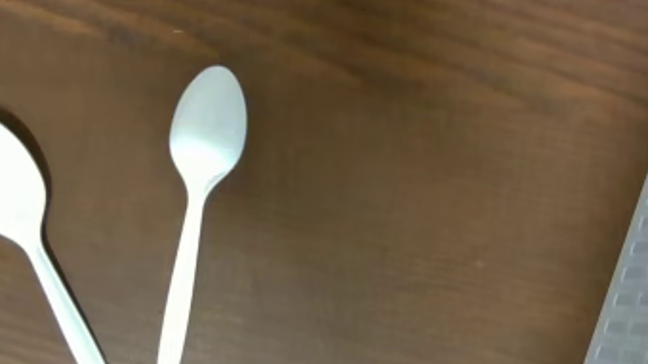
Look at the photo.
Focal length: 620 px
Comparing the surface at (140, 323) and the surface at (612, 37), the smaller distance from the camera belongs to the surface at (140, 323).
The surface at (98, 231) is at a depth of 30 cm.
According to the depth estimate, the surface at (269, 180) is 31 cm from the camera.
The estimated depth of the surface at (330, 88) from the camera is 32 cm.
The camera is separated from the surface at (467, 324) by 31 cm.
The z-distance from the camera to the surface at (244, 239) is 31 cm.
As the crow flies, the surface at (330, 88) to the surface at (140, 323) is 15 cm.
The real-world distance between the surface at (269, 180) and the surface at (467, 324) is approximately 12 cm.
